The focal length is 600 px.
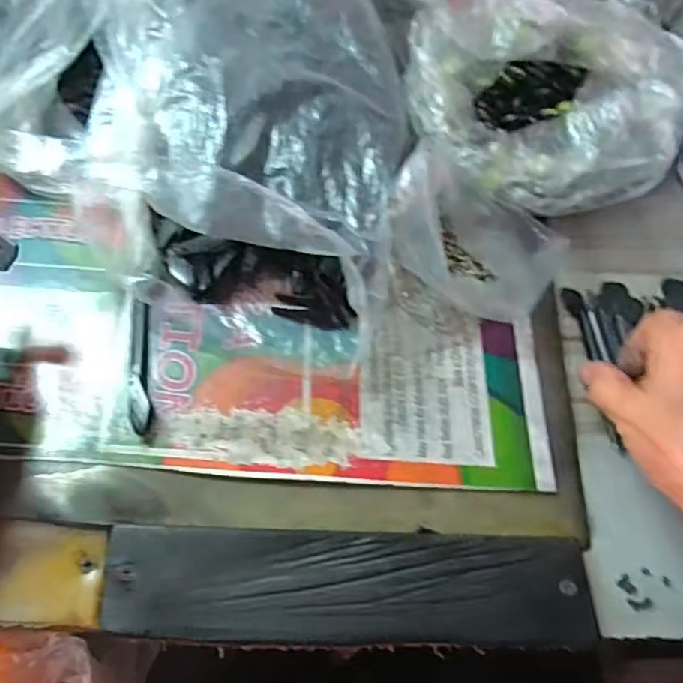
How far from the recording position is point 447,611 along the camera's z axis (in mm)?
271

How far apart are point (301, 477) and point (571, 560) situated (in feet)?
0.450

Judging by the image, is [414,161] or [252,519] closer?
[252,519]

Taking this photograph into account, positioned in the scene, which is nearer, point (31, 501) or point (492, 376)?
point (31, 501)

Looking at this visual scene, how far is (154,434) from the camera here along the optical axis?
29.6cm

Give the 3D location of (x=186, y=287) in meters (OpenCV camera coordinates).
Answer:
(-0.091, -0.029, 0.341)

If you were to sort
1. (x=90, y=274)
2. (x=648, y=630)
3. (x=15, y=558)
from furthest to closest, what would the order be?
(x=90, y=274) → (x=648, y=630) → (x=15, y=558)

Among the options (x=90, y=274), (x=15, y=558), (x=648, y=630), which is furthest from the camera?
(x=90, y=274)

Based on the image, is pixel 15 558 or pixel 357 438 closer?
pixel 15 558

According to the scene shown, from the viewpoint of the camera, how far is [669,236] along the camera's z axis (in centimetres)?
43.8

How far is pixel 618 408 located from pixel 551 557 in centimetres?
8.1

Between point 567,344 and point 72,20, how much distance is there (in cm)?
36.1

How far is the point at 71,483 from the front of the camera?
275 millimetres

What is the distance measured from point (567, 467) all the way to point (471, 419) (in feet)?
0.180

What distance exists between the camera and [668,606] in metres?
0.298

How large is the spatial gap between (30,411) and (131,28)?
0.241 metres

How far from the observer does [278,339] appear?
0.338 m

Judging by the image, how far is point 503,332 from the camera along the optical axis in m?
0.366

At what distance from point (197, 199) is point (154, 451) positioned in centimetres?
13.9

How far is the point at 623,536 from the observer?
0.314m

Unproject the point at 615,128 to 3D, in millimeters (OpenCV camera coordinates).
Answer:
(152, -117, 372)

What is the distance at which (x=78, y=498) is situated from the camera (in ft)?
0.891

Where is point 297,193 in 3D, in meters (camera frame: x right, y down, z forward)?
(-0.027, -0.081, 0.344)
